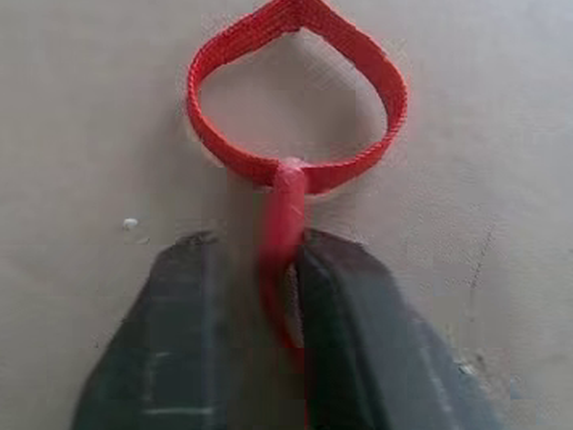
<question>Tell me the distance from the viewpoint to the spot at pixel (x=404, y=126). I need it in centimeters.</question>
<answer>12.5 cm, roughly.</answer>
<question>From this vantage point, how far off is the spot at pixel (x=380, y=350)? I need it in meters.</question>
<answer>That's 0.068 m.</answer>
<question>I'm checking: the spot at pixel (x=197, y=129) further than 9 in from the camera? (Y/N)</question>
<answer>N</answer>
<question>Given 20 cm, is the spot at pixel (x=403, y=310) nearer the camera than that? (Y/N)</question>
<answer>Y</answer>
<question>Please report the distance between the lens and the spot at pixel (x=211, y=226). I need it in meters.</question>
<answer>The depth is 0.108 m.</answer>
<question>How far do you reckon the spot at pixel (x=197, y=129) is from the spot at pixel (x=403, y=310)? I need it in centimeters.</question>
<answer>It comes to 5.6 cm.</answer>
